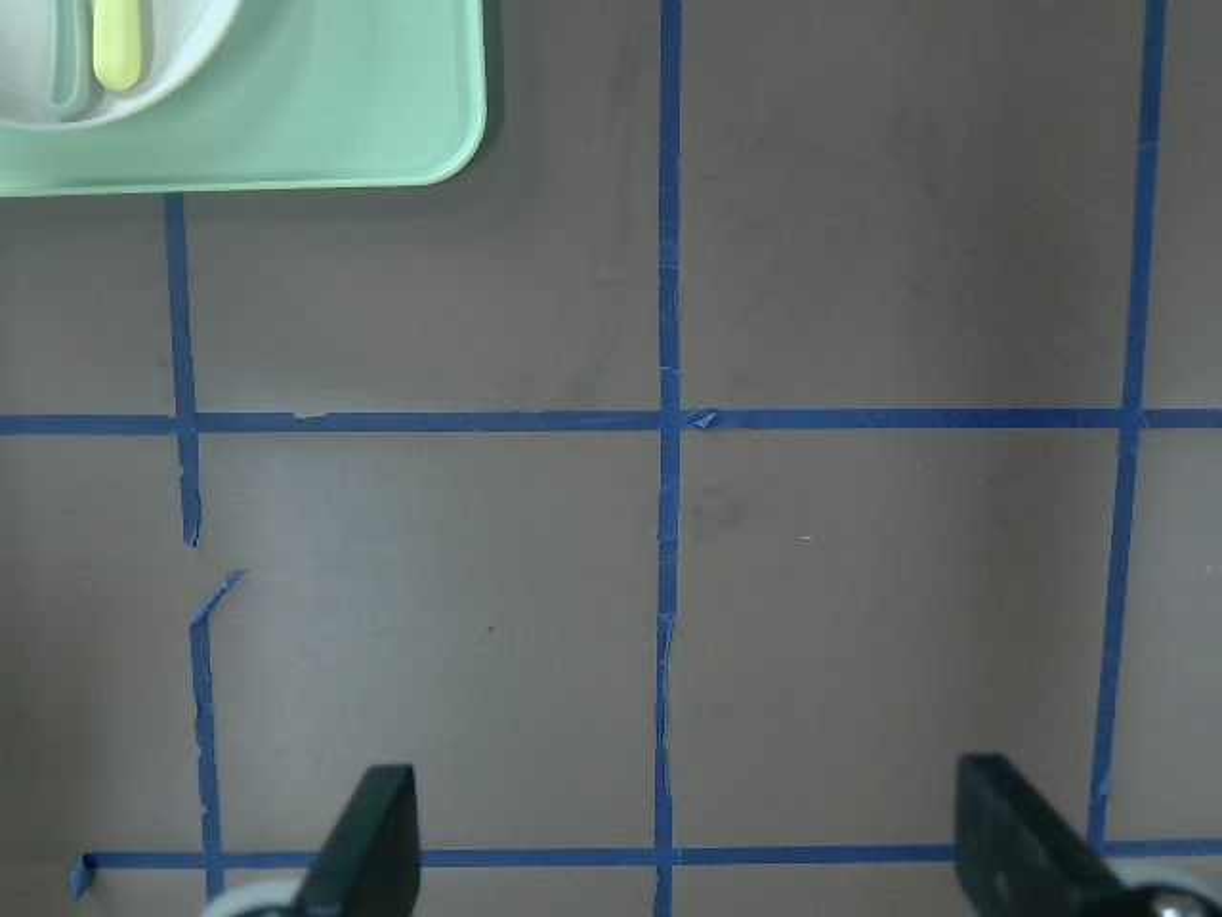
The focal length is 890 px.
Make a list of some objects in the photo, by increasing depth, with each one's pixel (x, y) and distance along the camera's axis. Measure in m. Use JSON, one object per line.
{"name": "pale green handled utensil", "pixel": [128, 42], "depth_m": 0.408}
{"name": "pale green handled utensil", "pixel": [69, 92], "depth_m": 0.418}
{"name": "white bowl", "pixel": [180, 37], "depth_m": 0.420}
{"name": "light green tray", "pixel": [298, 92], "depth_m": 0.424}

